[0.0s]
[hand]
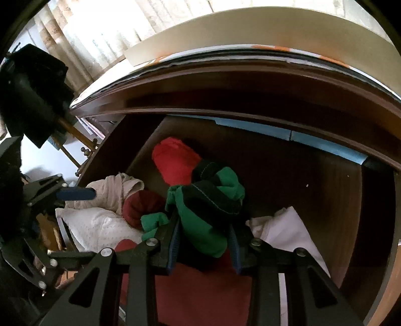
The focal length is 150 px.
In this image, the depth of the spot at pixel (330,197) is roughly 14.1 cm.
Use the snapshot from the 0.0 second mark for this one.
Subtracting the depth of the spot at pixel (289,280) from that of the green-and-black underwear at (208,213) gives 3.7 cm.
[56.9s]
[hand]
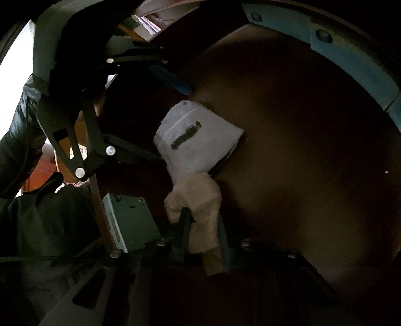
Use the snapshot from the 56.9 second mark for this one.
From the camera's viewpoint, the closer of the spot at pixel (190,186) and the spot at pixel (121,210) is the spot at pixel (121,210).
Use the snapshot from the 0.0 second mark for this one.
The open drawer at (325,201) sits 14.2 cm from the camera.
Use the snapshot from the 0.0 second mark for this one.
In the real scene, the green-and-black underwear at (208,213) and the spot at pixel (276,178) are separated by 12.6 cm, point to point.
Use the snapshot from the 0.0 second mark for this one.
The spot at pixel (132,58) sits 13.8 cm from the camera.
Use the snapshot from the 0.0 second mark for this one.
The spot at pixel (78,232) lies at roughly 13.8 cm from the camera.
